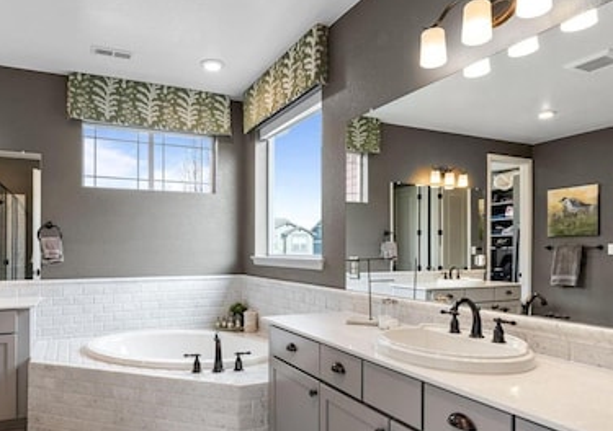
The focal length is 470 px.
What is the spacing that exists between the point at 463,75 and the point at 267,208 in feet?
7.90

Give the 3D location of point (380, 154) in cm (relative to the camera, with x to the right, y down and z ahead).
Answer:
(39, -32, 263)

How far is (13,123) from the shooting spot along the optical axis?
142 inches

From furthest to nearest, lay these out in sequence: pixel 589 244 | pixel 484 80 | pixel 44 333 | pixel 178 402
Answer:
pixel 44 333, pixel 178 402, pixel 484 80, pixel 589 244

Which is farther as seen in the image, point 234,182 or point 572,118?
point 234,182

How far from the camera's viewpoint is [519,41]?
6.16 ft

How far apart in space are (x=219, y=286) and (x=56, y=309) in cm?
139

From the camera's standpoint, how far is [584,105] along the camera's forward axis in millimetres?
1692

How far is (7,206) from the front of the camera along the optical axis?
11.5 feet

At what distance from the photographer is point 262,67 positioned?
12.4 ft

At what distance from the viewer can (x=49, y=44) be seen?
3265 mm

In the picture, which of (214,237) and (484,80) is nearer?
(484,80)

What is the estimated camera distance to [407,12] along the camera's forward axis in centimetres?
249

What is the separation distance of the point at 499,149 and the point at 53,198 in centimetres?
328

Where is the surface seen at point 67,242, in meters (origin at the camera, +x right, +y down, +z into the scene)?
(-1.95, 0.23, 3.68)

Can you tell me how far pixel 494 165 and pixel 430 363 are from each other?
0.93 metres

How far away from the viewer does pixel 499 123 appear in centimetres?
200

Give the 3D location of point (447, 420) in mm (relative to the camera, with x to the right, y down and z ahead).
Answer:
(403, 597, 1327)

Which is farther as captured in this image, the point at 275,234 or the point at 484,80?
the point at 275,234

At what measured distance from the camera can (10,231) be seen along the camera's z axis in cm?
347

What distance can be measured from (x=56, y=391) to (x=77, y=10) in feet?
7.73

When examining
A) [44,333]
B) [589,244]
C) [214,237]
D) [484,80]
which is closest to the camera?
[589,244]

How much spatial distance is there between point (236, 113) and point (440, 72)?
256 cm
